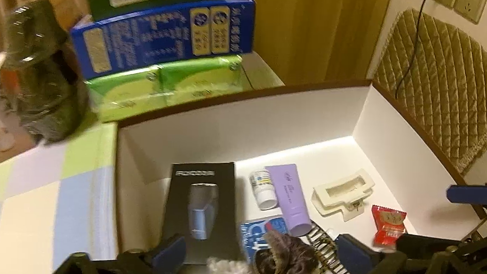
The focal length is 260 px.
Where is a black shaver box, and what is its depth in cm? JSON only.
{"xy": [201, 209], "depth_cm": 26.8}
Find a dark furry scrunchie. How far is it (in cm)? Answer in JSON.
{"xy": [291, 261], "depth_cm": 23.7}
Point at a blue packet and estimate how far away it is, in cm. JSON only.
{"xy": [257, 230], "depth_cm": 27.4}
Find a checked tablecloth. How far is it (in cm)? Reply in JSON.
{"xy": [42, 204], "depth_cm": 29.2}
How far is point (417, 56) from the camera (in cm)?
56.9
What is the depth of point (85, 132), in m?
0.387
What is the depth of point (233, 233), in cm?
25.6
